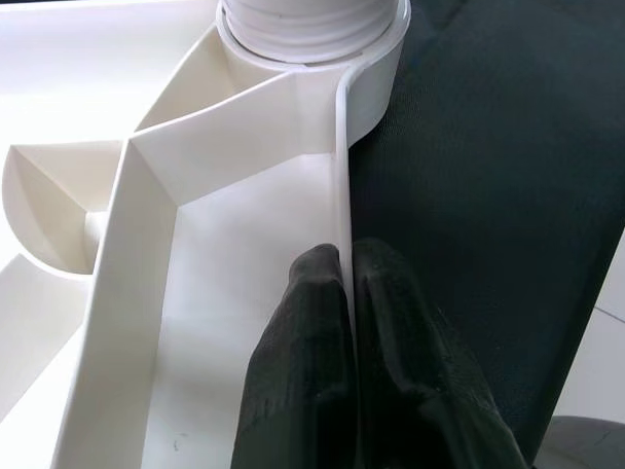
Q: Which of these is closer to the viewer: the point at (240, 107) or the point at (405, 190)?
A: point at (240, 107)
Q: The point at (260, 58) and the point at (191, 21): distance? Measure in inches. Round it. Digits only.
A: 2
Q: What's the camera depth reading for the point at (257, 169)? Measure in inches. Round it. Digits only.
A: 6
